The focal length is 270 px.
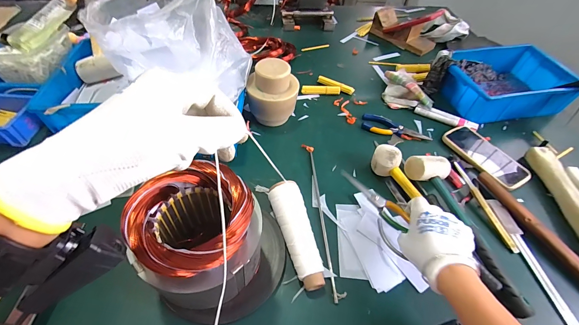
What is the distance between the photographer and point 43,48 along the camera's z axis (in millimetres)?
568

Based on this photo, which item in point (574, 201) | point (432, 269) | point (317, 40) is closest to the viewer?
point (432, 269)

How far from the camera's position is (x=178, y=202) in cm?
34.1

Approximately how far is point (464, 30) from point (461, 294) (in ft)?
3.000

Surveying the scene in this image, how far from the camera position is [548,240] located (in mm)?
474

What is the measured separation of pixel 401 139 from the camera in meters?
0.611

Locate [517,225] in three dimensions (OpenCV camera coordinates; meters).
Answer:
(0.406, 0.114, 0.497)

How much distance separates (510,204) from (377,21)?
70.0cm

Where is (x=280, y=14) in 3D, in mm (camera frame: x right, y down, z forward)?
(-33, -502, 941)

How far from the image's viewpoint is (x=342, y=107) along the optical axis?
685mm

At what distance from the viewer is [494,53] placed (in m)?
0.759

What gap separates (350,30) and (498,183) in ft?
2.216

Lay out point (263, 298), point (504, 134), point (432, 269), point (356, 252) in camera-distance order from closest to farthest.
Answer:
1. point (432, 269)
2. point (263, 298)
3. point (356, 252)
4. point (504, 134)

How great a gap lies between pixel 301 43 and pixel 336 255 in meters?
0.700

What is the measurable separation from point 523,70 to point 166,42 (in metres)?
0.937

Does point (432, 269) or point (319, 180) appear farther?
point (319, 180)

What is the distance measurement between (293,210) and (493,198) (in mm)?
388

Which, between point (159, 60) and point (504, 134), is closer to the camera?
point (159, 60)

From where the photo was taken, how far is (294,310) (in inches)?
15.29

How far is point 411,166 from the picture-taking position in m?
0.522

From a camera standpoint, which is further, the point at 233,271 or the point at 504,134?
the point at 504,134

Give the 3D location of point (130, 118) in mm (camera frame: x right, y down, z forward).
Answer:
(-100, -27, 170)

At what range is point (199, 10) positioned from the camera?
461mm
